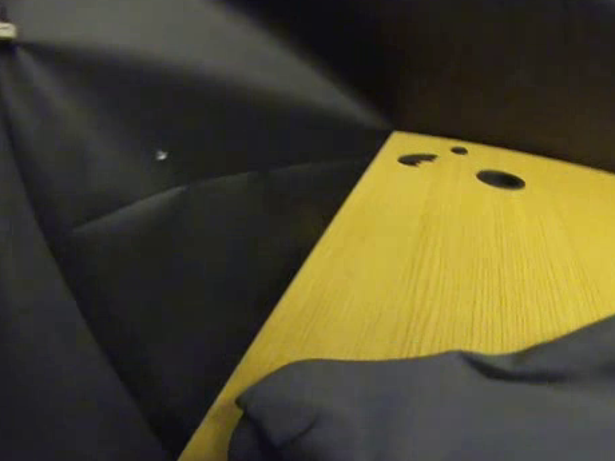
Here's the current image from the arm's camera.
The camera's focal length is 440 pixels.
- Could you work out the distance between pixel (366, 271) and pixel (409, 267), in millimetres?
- 30 millimetres
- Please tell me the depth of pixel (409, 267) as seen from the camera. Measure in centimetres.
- 28 centimetres
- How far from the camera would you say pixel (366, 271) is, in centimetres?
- 28 centimetres
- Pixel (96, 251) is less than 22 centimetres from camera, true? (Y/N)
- N
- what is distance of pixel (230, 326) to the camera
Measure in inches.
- 23 inches
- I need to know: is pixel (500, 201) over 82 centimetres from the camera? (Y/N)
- N
